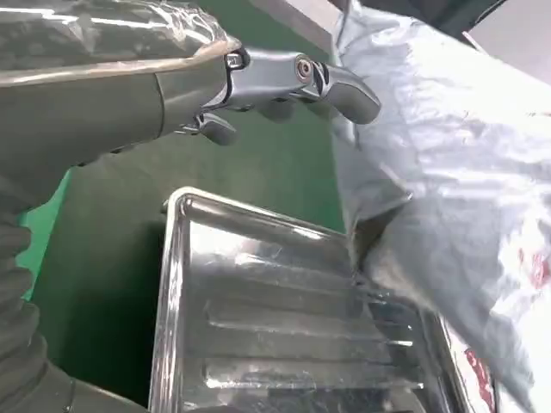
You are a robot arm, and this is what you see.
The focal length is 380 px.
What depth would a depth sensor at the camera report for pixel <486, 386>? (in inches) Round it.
22 inches
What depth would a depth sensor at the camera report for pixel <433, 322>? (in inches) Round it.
18 inches
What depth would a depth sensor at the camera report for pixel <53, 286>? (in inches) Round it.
12 inches
